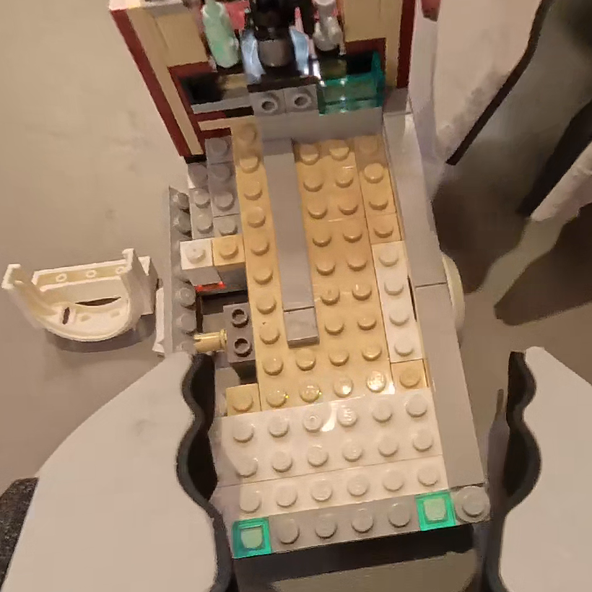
Is the long toy-brick model @ (328, 303) or the spot at pixel (357, 490) the nearer one?
spot at pixel (357, 490)
What's the straight distance from the spot at pixel (351, 102) over to the long toy-brick model @ (328, 303), in centimeters? Digits only.
5
What's the distance between the spot at pixel (357, 490) and the spot at pixel (244, 62), in centimeters? Digits only.
10
Which is farther out, the spot at pixel (127, 333) or the spot at pixel (244, 62)?
spot at pixel (127, 333)
camera to the spot at pixel (249, 582) distance pls
Measure in centimeters. Digits only.
14
